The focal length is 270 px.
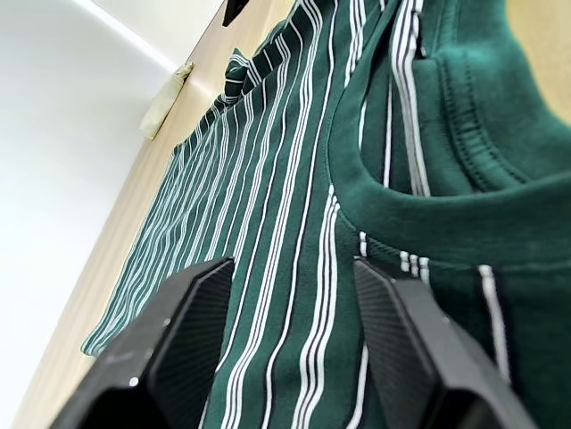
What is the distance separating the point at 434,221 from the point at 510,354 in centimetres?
3.9

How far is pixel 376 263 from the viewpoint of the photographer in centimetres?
9.1

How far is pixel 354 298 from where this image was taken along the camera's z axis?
0.103 meters

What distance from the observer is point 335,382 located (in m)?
0.100

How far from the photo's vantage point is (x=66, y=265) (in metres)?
0.636

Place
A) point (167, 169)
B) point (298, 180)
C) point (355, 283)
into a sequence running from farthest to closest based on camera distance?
point (167, 169) > point (298, 180) > point (355, 283)

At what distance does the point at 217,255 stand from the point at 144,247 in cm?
23.0

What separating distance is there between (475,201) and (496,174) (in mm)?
15

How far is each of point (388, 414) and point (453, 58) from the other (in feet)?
0.405

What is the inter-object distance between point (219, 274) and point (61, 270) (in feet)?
2.454

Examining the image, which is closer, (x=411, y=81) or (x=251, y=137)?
(x=411, y=81)

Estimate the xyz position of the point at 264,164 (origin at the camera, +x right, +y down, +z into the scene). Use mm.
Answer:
(-18, -53, 207)

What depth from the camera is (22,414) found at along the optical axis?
1.556ft

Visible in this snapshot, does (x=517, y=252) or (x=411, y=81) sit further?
(x=411, y=81)

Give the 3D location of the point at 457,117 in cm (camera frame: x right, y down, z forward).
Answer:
(6.1, -4.1, 9.7)

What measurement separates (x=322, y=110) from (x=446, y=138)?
0.302 ft

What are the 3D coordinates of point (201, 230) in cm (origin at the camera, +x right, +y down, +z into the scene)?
(-8.1, -0.2, 25.1)

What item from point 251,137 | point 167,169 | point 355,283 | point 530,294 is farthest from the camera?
point 167,169

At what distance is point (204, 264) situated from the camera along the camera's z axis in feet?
0.277

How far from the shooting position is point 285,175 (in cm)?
17.7

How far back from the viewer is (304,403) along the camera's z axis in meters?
0.104

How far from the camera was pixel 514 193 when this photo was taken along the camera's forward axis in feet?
0.230

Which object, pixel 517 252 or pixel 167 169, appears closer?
pixel 517 252
